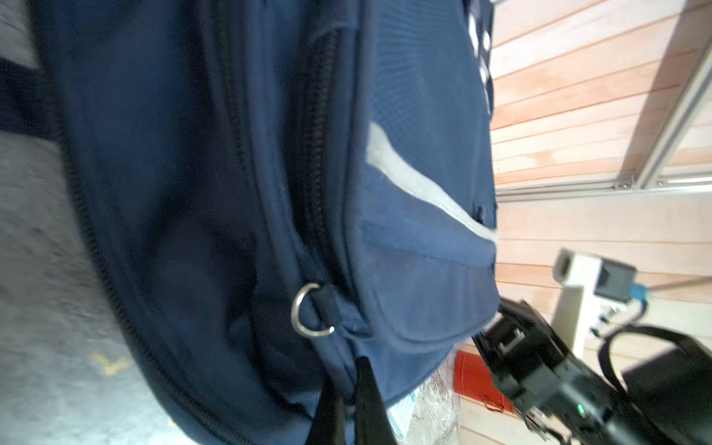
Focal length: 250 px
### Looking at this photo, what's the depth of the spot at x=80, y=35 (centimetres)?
8.2cm.

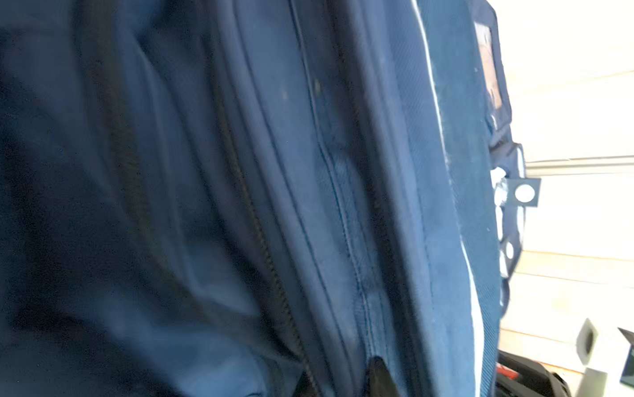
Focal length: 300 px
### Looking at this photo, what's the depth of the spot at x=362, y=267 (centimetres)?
8.3cm.

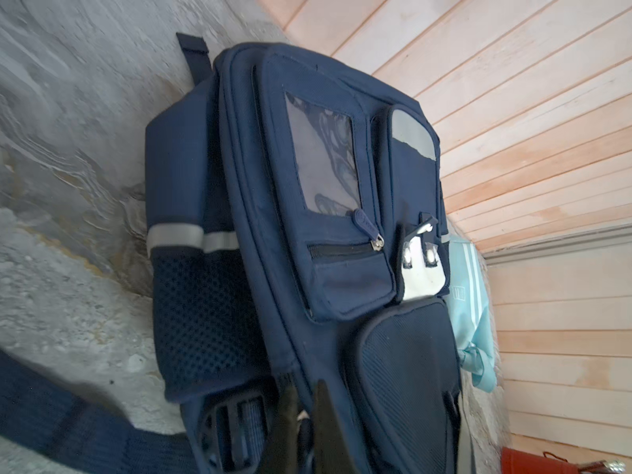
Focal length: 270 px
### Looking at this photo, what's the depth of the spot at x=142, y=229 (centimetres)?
18.0cm.

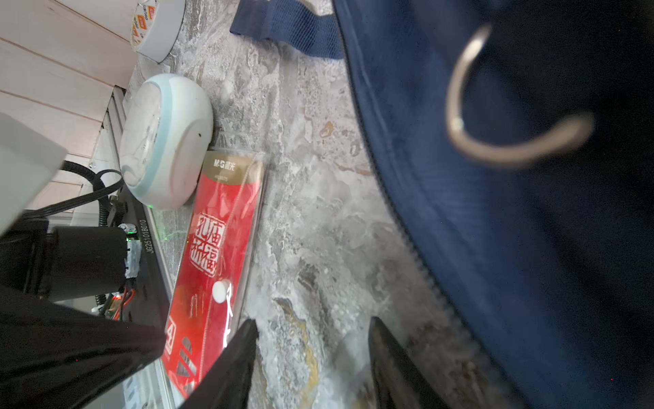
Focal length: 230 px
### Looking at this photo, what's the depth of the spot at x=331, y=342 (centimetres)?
10.8cm.

